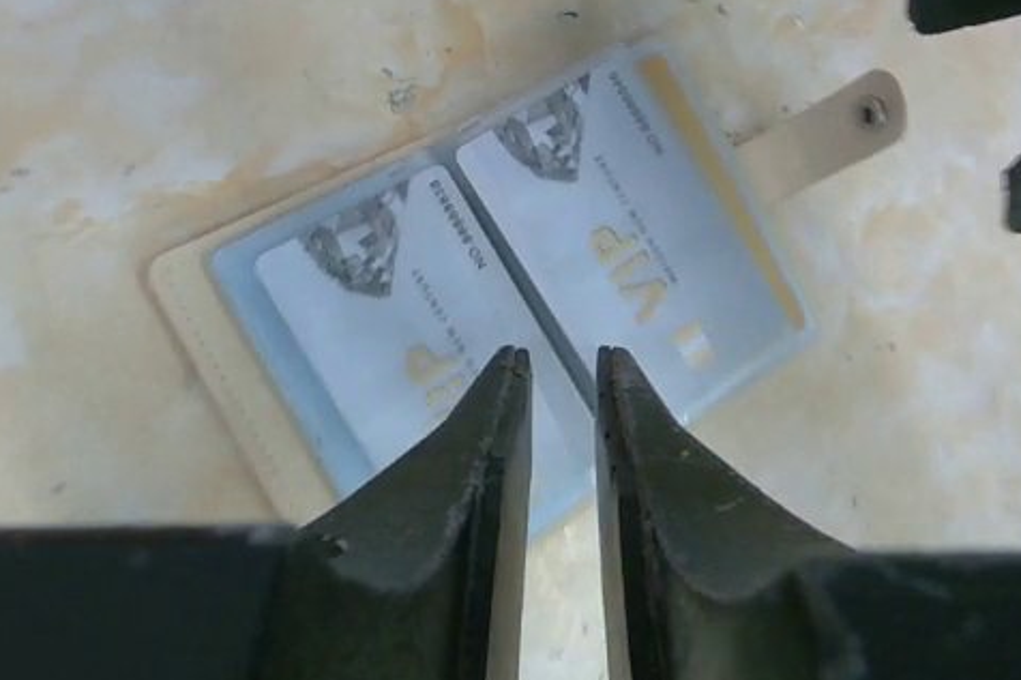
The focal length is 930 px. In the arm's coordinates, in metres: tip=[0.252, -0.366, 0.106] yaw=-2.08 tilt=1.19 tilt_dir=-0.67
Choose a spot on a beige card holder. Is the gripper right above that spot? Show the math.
Beige card holder: at (852, 125)
Going straight down, the gripper lands at: (422, 421)
Error right in the picture ≈ 0.112 m
Error up in the picture ≈ 0.086 m
Picture right, in the arm's axes = (cos(yaw), sin(yaw)) = (cos(-2.08), sin(-2.08)) = (-0.487, -0.873)
Picture up, in the arm's axes = (-sin(yaw), cos(yaw)) = (0.873, -0.487)
Move = error right × picture right + error up × picture up = 0.112 × (-0.487, -0.873) + 0.086 × (0.873, -0.487) = (0.021, -0.140) m
Goal = tip + move = (0.252, -0.366) + (0.021, -0.140) = (0.273, -0.506) m
Length of the move = √(0.021² + (-0.140)²) = 0.142 m
Lined up (within 0.02 m)? 0.142 ≥ 0.02, so no
